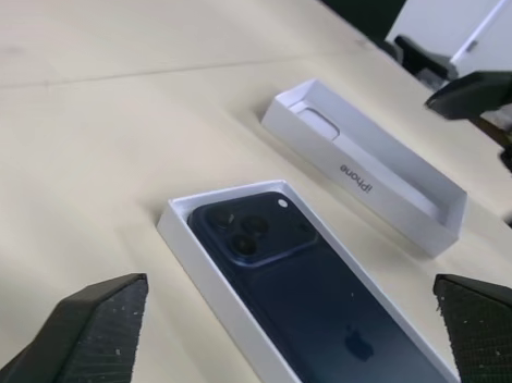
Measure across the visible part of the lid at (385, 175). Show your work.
Physical span ~ 18.0 cm
Opposite edges: (279, 93), (459, 232)
Span in pixels = sqrt((459 - 279)**2 + (232 - 93)**2) = 227 px
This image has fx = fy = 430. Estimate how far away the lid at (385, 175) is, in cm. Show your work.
Distance = focal length * physical span / span in pixels = 430 * 18.0 / 227 = 34.1 cm
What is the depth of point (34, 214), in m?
0.19
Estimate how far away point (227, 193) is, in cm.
23.6
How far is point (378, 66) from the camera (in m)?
0.59
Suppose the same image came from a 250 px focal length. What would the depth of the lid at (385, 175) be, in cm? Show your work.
Distance = focal length * physical span / span in pixels = 250 * 18.0 / 227 = 19.8 cm
